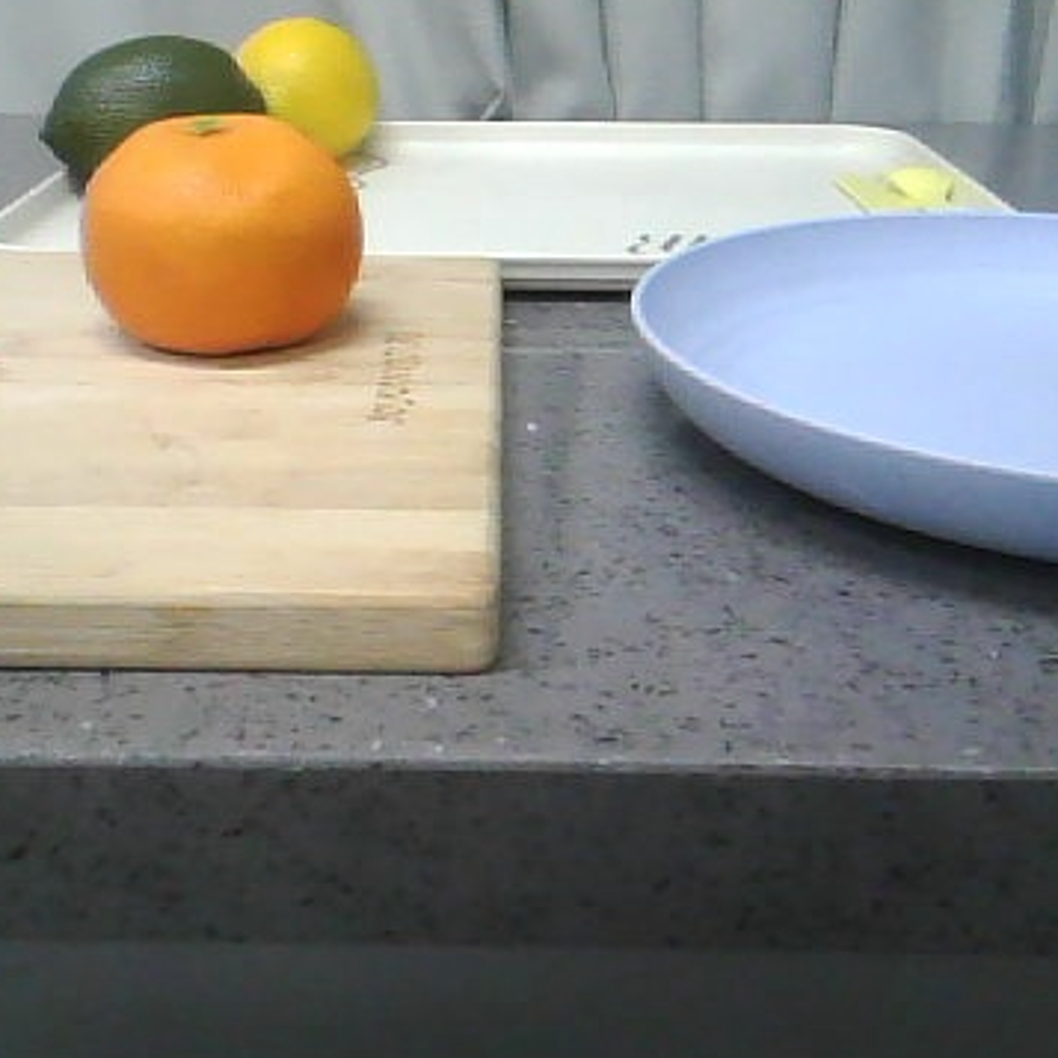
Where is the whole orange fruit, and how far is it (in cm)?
(205, 235), 35.6 cm
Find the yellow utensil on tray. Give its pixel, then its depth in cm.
(905, 188), 60.4 cm
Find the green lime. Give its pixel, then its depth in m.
(120, 87), 0.585 m
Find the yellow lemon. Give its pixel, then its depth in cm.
(312, 75), 64.1 cm
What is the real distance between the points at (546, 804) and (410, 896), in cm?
3.0
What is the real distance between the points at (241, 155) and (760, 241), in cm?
16.6
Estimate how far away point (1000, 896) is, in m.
0.253
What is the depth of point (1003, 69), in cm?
83.3
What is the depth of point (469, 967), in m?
0.285
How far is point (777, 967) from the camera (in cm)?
28.4
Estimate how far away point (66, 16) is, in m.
0.835
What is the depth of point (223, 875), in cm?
25.3
